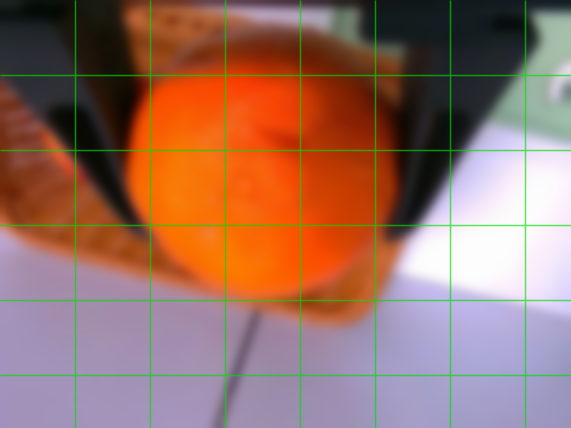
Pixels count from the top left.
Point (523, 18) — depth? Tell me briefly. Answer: The camera is separated from point (523, 18) by 6.1 cm.
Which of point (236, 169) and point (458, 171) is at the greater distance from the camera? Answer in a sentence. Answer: In terms of distance to the camera, between point (236, 169) and point (458, 171) the larger belongs to point (458, 171).
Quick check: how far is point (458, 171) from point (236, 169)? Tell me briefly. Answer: Going straight from point (458, 171) to point (236, 169) covers 26.8 cm.
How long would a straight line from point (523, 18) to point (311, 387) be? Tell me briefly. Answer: As the crow flies, point (523, 18) to point (311, 387) is 24.0 cm.
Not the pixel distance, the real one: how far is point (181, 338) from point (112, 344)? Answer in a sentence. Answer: A straight line from point (181, 338) to point (112, 344) would be 4.3 cm long.
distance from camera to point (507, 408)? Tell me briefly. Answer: The depth of point (507, 408) is 26.0 cm.
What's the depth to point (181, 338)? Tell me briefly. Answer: Point (181, 338) sits 26.8 cm from the camera.
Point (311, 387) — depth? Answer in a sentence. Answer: In this image, the depth of point (311, 387) is roughly 25.0 cm.
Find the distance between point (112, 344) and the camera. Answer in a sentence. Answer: The estimated depth of point (112, 344) from the camera is 25.9 cm.
